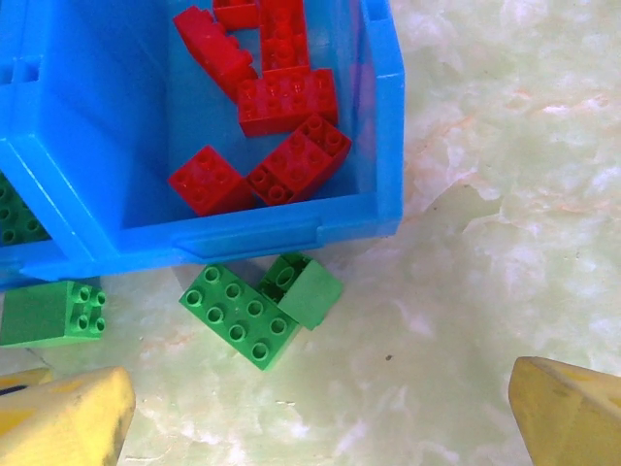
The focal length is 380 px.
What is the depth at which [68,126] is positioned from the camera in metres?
0.17

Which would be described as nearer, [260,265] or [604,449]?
[604,449]

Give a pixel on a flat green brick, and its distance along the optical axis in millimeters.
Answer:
(238,315), 209 millimeters

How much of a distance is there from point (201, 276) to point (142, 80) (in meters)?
0.14

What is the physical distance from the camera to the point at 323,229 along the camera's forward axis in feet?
0.61

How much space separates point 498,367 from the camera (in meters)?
0.21

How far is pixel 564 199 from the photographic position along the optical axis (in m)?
0.23

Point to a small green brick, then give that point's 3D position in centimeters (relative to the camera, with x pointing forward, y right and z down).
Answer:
(306, 289), at (20.3, -0.4, 3.0)

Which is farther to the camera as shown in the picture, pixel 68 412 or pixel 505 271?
pixel 505 271

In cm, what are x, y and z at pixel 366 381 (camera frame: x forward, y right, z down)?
(21.1, 3.0, 8.3)

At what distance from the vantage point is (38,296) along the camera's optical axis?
0.21m

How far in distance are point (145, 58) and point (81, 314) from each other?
17.0 centimetres

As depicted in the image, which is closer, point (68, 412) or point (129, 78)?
point (68, 412)

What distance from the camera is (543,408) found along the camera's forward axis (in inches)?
3.15

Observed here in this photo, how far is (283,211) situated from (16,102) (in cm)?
11.8

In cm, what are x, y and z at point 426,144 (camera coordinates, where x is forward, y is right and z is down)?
(25.0, 7.5, -5.9)

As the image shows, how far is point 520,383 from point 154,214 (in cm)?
21.2

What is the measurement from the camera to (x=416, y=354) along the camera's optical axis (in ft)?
0.70

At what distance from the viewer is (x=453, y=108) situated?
256 millimetres
